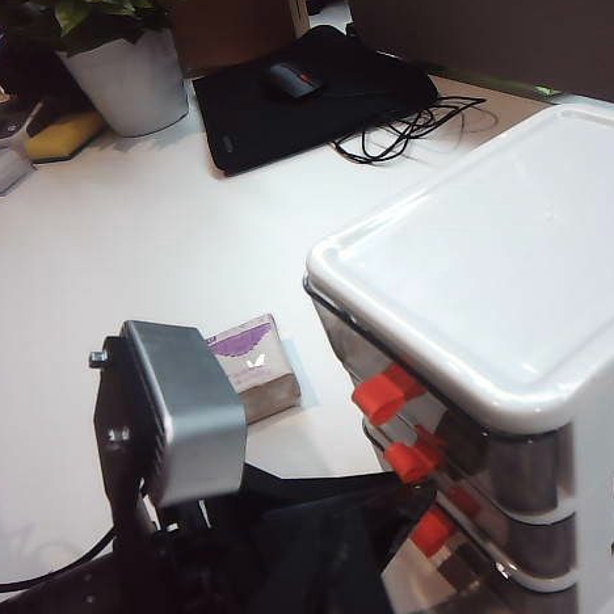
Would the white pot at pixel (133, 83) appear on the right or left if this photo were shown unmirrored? Left
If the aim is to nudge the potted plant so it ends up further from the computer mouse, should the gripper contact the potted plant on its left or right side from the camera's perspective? Right
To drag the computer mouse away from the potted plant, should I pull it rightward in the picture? Yes
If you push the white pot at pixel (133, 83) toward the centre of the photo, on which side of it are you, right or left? Left
